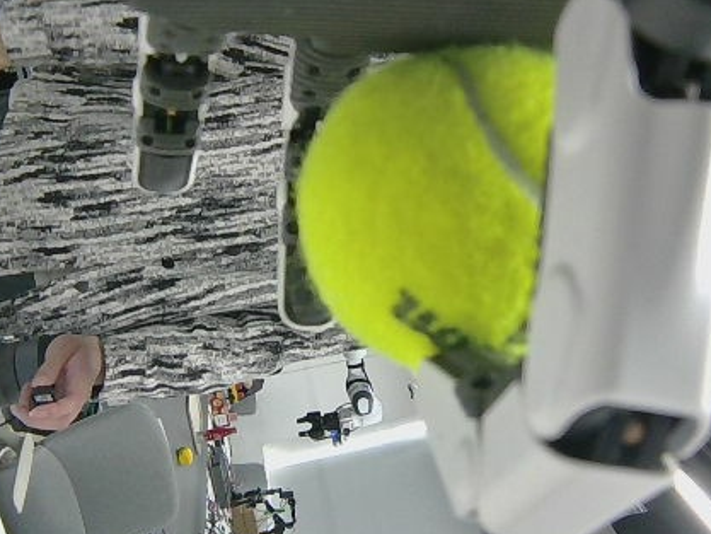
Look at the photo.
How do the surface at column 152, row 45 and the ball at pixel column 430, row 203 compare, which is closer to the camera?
The ball at pixel column 430, row 203.
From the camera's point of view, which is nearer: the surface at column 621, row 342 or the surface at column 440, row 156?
The surface at column 621, row 342.
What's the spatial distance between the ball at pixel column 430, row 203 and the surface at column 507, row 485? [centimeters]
3.5 centimetres.
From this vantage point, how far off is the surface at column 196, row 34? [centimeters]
15.6 centimetres.
